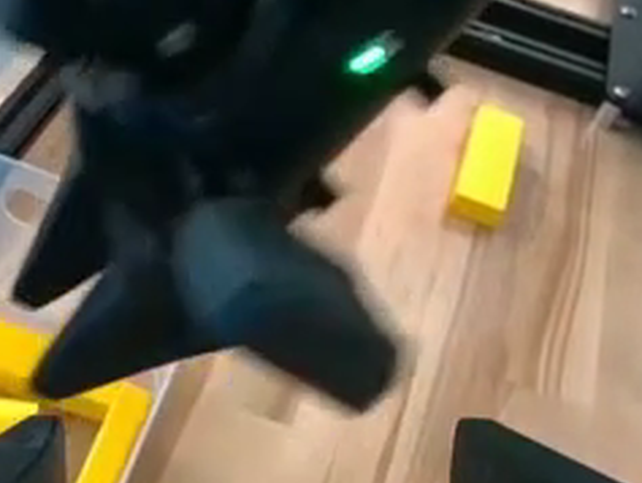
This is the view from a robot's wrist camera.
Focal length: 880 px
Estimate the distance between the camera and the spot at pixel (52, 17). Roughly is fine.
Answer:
0.20 m
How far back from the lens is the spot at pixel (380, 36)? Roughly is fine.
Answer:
0.22 m
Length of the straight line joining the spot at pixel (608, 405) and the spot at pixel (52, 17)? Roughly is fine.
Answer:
0.34 m
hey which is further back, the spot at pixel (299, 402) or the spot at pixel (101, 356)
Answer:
the spot at pixel (299, 402)
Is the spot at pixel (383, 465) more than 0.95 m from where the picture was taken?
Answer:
no
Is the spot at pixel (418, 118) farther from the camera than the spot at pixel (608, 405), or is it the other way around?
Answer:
the spot at pixel (418, 118)
